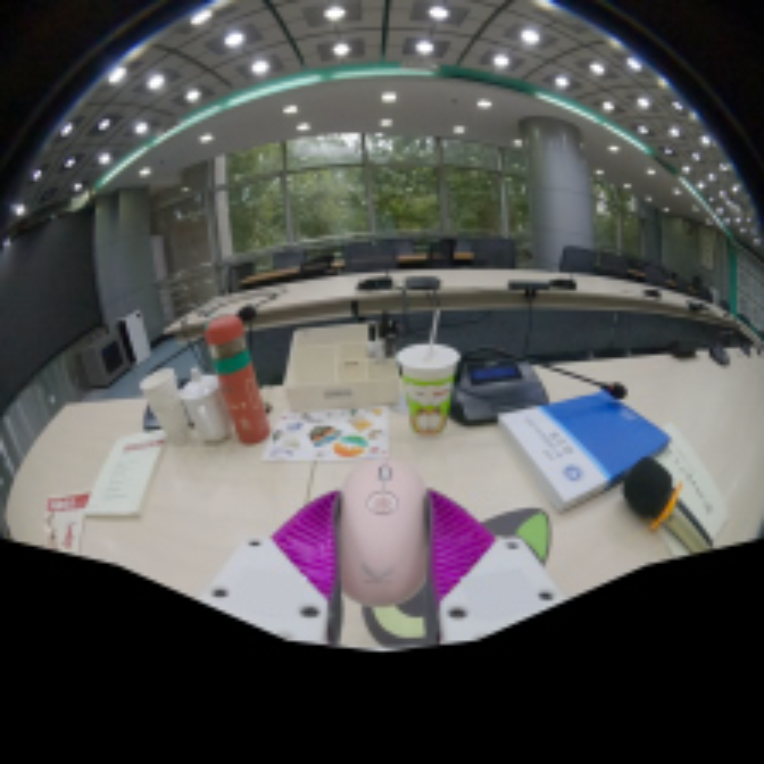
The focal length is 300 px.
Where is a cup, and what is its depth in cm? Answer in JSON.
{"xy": [428, 370], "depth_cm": 41.0}
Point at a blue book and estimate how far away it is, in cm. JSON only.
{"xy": [578, 448], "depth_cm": 36.9}
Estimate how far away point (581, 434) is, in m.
0.393
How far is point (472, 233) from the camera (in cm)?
488.7
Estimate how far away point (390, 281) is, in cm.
159.1
